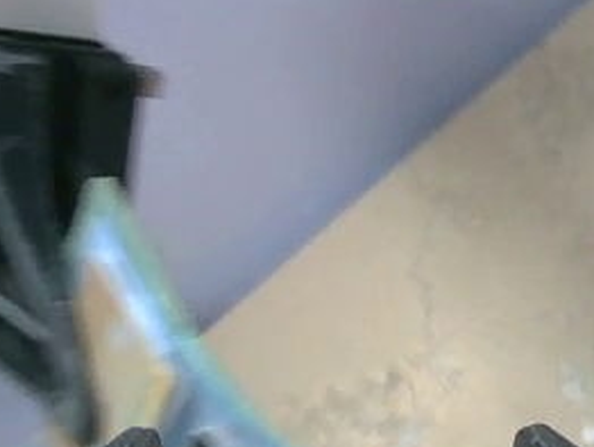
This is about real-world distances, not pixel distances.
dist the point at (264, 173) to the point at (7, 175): 0.52 m
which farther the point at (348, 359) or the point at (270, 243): the point at (270, 243)
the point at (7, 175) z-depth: 0.28 m
